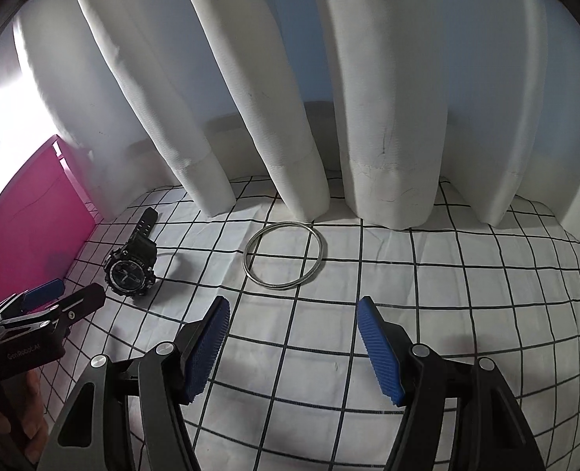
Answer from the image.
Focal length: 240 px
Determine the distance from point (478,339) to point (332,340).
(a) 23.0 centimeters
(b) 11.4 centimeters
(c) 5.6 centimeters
(b)
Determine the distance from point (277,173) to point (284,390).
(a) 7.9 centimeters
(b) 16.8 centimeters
(b)
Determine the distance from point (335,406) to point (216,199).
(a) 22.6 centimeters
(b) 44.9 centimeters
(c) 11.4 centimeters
(a)
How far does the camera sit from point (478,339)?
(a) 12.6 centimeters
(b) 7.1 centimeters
(a)
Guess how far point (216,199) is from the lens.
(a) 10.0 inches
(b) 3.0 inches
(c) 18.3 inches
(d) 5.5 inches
(a)
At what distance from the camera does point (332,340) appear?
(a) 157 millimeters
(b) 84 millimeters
(a)
